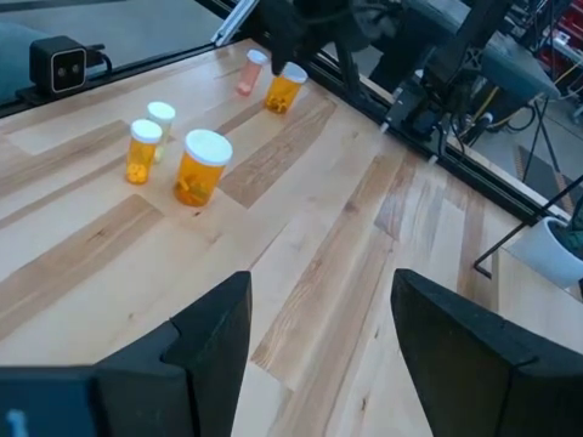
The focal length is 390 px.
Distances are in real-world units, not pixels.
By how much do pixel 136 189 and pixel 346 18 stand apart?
322 mm

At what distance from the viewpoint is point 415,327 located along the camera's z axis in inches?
3.43

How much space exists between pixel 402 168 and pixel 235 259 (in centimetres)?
40.0

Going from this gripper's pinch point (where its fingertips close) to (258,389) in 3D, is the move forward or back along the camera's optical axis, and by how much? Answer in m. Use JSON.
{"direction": "forward", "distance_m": 0.191}

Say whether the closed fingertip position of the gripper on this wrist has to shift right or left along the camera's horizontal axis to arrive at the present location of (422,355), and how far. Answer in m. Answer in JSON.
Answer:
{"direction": "right", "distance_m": 0.019}

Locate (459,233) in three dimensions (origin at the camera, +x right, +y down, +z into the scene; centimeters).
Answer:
(25.8, 2.3, 60.2)

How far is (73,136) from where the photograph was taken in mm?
388

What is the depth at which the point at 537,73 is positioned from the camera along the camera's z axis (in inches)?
41.72

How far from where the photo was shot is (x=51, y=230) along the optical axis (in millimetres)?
312

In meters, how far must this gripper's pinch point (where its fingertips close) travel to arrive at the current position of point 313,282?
0.297

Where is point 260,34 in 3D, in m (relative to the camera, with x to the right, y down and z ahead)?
(-0.060, -0.353, 0.748)

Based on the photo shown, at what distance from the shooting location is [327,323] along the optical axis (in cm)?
37.3

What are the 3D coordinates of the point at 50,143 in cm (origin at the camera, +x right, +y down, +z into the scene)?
(-23.1, -7.2, 36.9)

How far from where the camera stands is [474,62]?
0.629 metres

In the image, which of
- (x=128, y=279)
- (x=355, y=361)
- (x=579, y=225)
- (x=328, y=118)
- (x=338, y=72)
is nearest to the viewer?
(x=128, y=279)

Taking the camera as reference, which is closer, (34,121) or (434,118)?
(34,121)

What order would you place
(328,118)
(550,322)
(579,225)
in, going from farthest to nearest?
1. (328,118)
2. (579,225)
3. (550,322)

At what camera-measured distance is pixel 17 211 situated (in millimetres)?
309

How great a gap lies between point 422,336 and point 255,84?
613mm

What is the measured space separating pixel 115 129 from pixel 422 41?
2.857 feet

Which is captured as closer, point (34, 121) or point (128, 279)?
point (128, 279)

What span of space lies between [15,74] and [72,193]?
1.371ft

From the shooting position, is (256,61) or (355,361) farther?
(256,61)

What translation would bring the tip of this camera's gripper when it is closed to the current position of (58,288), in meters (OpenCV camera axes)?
(-0.181, 0.032, 0.175)

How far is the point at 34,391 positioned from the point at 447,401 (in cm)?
6.9

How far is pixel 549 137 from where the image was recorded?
392.0 centimetres

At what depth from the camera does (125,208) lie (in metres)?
0.359
